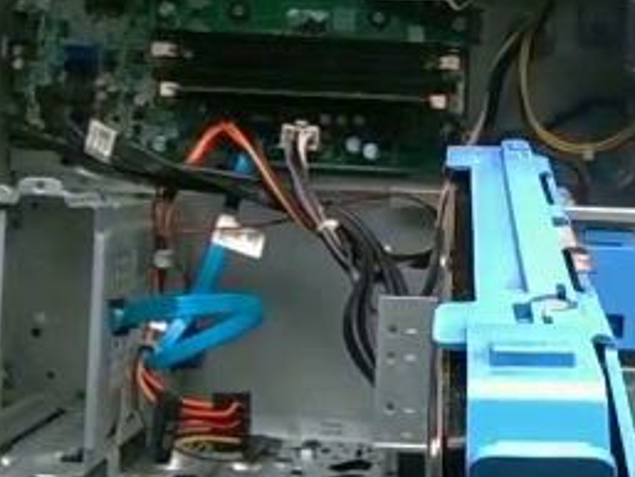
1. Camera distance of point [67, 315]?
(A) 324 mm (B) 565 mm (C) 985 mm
(B) 565 mm
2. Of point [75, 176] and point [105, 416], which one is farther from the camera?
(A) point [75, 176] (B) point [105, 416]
(A) point [75, 176]
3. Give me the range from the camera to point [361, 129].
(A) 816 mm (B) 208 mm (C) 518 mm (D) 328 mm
(C) 518 mm
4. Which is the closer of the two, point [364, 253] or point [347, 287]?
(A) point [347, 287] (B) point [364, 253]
(B) point [364, 253]
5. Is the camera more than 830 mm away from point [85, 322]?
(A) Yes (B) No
(B) No
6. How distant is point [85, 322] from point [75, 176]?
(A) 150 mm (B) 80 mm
(B) 80 mm
